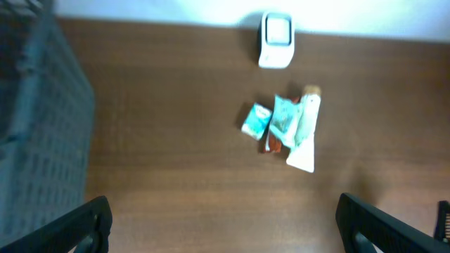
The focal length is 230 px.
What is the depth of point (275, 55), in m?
0.610
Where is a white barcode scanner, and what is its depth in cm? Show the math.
Position in the image: (277, 27)
Endpoints: (258, 39), (294, 39)
Apparent size = 294 - 258 = 36 px
True size ≈ 9.6 cm
Depth = focal length · true size / apparent size = 230 · 9.6 / 36 = 61.3 cm
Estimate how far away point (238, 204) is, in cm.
51.5
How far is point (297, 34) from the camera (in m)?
0.709
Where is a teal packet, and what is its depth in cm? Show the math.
Position in the image: (260, 115)
Endpoints: (249, 135), (264, 108)
Apparent size = √((264 - 249)² + (135 - 108)²) = 31 px
True size ≈ 7.9 cm
Depth = focal length · true size / apparent size = 230 · 7.9 / 31 = 58.6 cm
